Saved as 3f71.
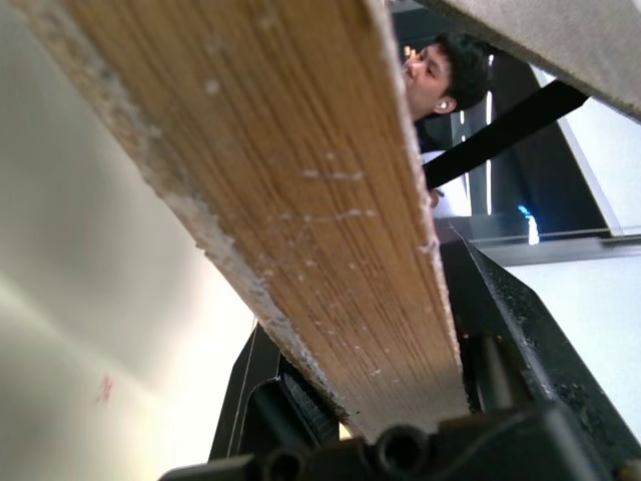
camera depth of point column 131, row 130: 2.0 inches
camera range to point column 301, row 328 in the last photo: 2.4 inches
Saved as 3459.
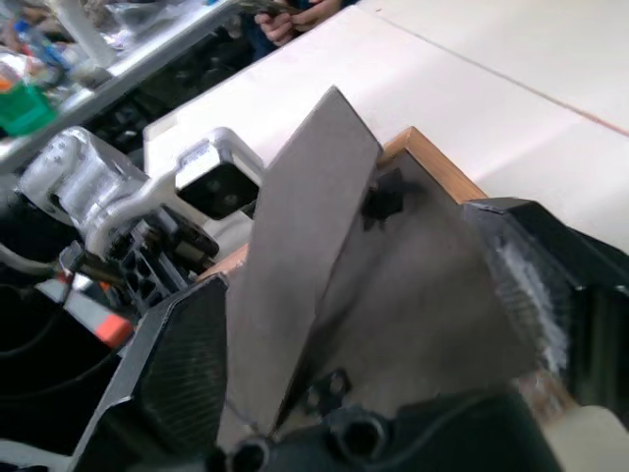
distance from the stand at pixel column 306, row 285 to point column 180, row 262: 4.3 inches
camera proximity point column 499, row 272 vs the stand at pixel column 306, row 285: point column 499, row 272
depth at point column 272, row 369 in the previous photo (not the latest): 2.7 inches
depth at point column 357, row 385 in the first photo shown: 2.6 inches
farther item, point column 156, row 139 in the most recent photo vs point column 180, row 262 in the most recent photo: point column 156, row 139 in the most recent photo
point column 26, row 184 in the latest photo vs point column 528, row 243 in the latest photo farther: point column 26, row 184 in the latest photo
